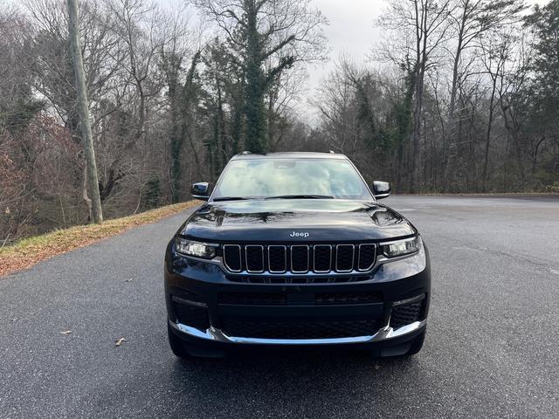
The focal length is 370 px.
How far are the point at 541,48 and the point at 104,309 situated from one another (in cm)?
3320

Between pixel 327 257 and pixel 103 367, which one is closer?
pixel 327 257

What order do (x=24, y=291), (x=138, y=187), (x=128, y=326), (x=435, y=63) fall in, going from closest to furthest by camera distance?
(x=128, y=326) → (x=24, y=291) → (x=138, y=187) → (x=435, y=63)

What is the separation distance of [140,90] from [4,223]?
10.0 m

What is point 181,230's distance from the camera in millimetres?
2740

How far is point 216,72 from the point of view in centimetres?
3259

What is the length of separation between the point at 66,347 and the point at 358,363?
2.46 metres

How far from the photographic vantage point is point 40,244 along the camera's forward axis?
25.6 ft

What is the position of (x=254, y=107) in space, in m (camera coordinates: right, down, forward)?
(-1.88, -7.69, 27.67)

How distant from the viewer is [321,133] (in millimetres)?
39312

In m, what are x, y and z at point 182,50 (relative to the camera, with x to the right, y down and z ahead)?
(-7.31, -12.06, 27.70)

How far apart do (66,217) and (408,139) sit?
2623 centimetres

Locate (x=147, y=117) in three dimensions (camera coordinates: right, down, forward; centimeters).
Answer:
(-785, -547, 2172)

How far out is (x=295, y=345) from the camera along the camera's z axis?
7.43 ft

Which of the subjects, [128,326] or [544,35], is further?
[544,35]

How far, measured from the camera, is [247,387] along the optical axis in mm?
2537

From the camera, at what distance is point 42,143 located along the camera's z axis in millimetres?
14805

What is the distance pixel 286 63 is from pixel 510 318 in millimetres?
27643

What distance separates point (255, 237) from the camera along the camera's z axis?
2373mm

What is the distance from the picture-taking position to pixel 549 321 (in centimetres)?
361

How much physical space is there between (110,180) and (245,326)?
20.0 metres

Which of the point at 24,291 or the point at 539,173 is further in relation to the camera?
the point at 539,173

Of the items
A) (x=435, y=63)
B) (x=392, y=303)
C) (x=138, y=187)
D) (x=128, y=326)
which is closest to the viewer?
(x=392, y=303)
